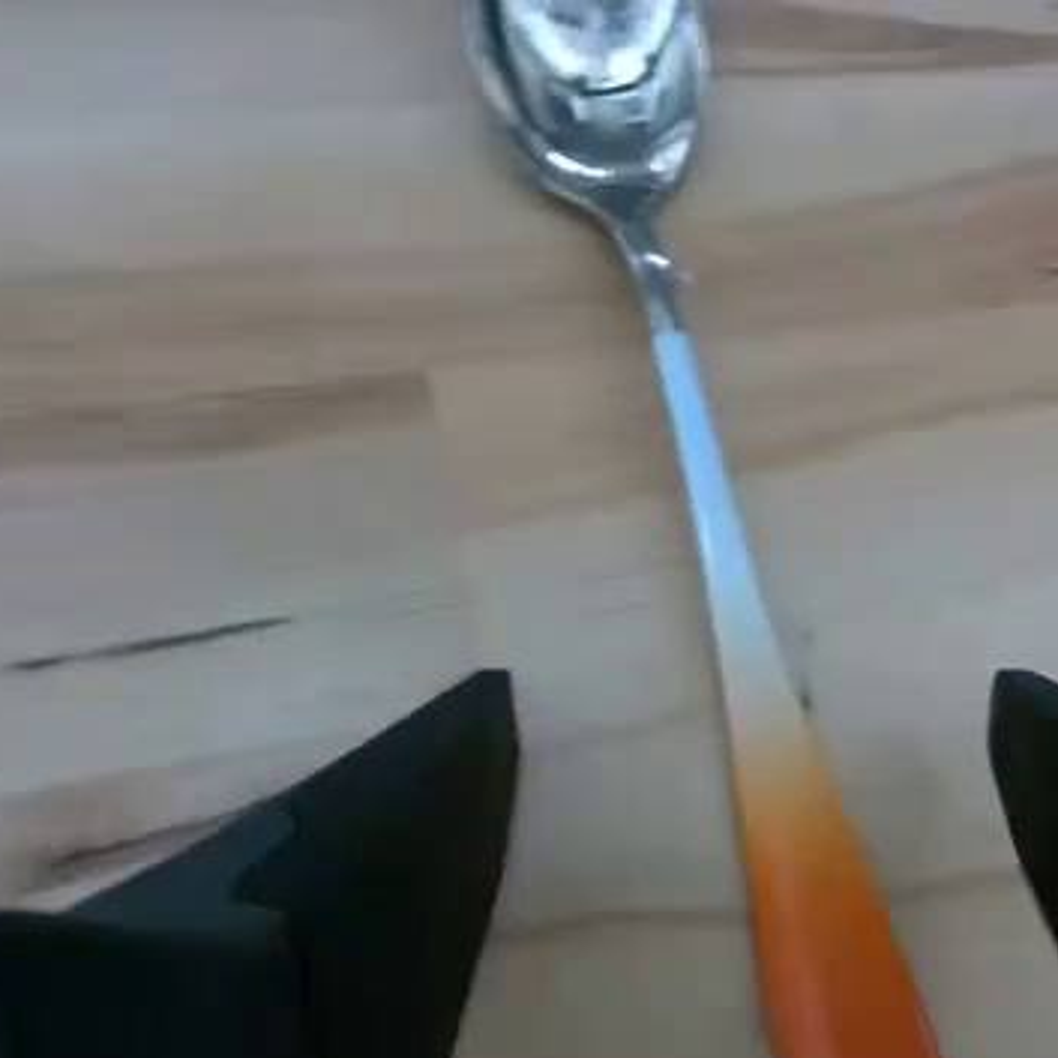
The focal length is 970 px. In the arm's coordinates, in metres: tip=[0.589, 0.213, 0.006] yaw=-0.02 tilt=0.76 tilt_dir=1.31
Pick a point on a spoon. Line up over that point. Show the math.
Spoon: at (594, 64)
Spot straight below the gripper: (749, 718)
Gap right in the picture ≈ -0.022 m
Gap up in the picture ≈ 0.080 m
Picture right, in the arm's axes = (cos(yaw), sin(yaw)) = (cos(-0.02), sin(-0.02)) = (1.000, -0.020)
Picture up, in the arm's axes = (-sin(yaw), cos(yaw)) = (0.020, 1.000)
Move = gap right * picture right + gap up * picture up = -0.022 * (1.000, -0.020) + 0.080 * (0.020, 1.000) = (-0.020, 0.080) m
Target = tip + move = (0.589, 0.213) + (-0.020, 0.080) = (0.569, 0.293) m
Distance to move = sqrt((-0.020)^2 + 0.080^2) = 0.082 m
Lined up already (within 0.02 m)? 0.082 >= 0.02, so no
